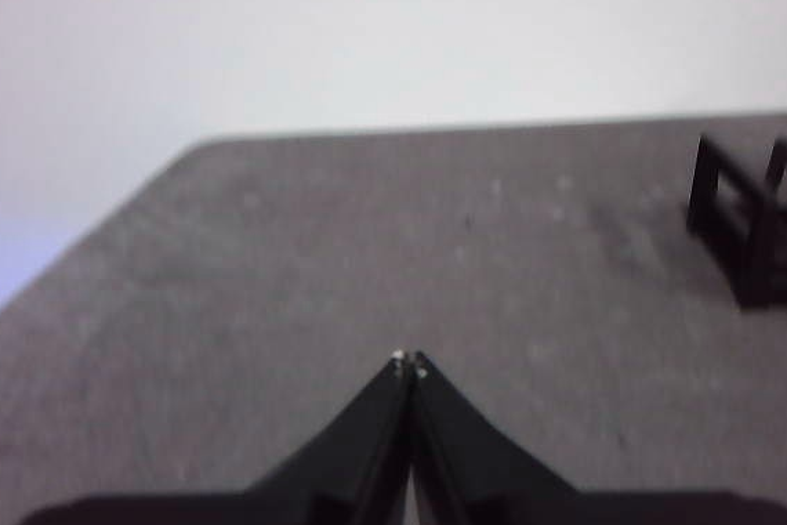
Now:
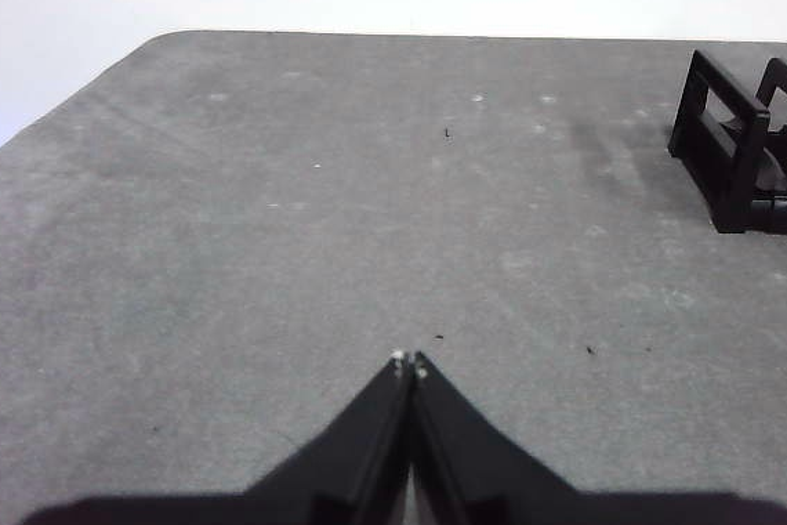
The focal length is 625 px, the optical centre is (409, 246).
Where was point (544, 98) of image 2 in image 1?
[561, 183]
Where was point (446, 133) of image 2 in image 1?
[468, 223]
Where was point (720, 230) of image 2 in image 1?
[742, 307]
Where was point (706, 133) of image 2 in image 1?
[720, 212]
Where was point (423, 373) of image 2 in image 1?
on the gripper
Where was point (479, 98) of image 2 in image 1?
[498, 187]
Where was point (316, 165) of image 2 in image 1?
[345, 262]
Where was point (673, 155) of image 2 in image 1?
[691, 233]
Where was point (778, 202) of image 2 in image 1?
out of view
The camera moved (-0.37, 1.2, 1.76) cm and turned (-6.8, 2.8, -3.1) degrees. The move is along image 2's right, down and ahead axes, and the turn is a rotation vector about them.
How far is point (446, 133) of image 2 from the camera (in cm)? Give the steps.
In image 1: (468, 223)
Lens distortion: small
Without the rotation = (468, 223) rotated by (6.8, -2.8, 3.1) degrees = (441, 151)
Disparity in y = 151 − 133 = 18 px
Pixels from centre = 151 − 246 = -95 px
Depth = (focal length × move down − pixels from centre × move ahead) / disparity = (625 × 1.2 − (-95) × 1.76) / 18 = (750 − (-167.2)) / 18 = 917.2 / 18 = 51.0 cm
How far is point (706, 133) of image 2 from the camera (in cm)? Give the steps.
In image 1: (720, 212)
Lens distortion: small
Without the rotation = (720, 212) rotated by (6.8, -2.8, 3.1) degrees = (690, 154)
Disparity in y = 154 − 133 = 21 px
Pixels from centre = 154 − 246 = -92 px
Depth = (focal length × move down − pixels from centre × move ahead) / disparity = (625 × 1.2 − (-92) × 1.76) / 21 = (750 − (-161.92)) / 21 = 911.92 / 21 = 43.4 cm
